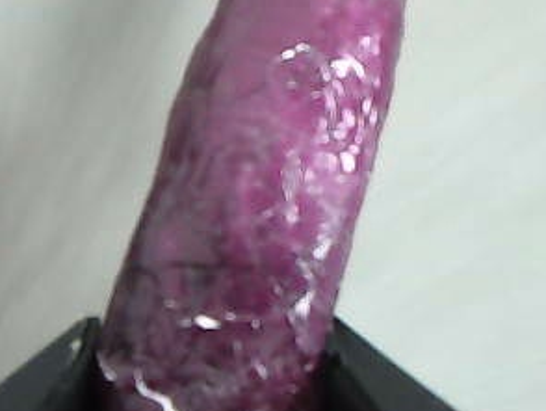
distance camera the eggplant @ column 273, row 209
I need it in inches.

4.1

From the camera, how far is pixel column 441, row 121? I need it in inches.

8.5

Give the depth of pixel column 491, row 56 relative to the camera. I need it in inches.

8.6

